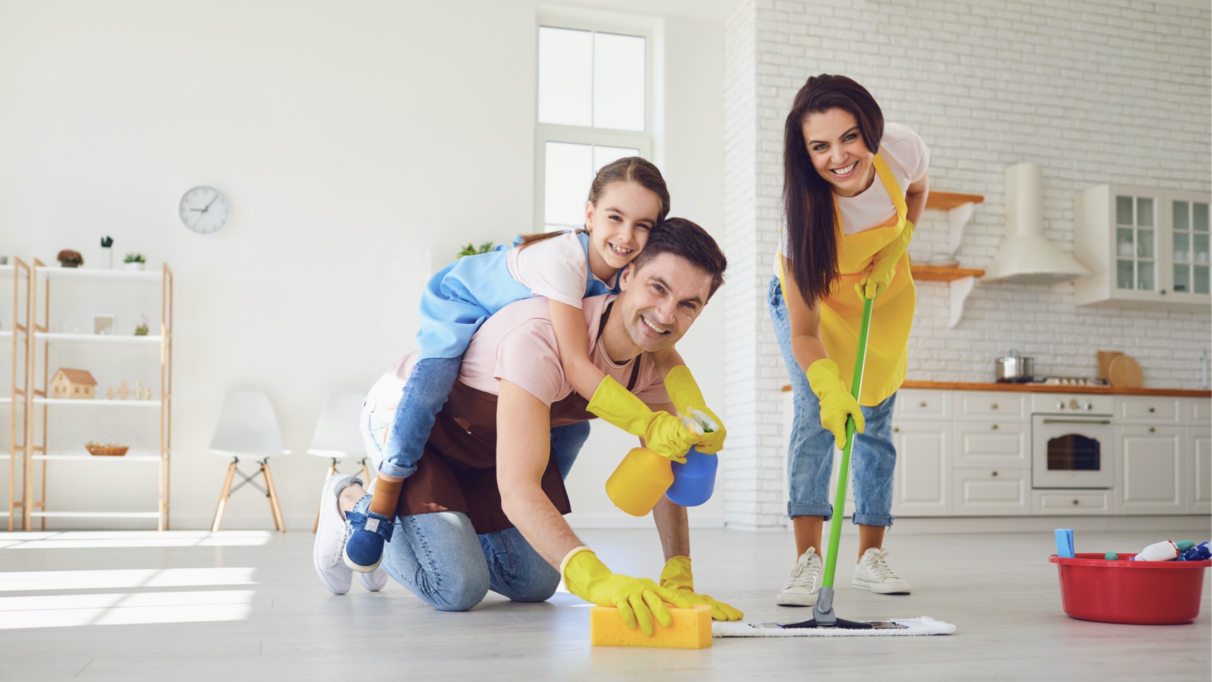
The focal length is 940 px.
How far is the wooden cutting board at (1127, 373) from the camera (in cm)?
601.2
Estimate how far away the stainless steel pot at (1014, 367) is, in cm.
562.5
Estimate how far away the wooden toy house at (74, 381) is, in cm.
472.7
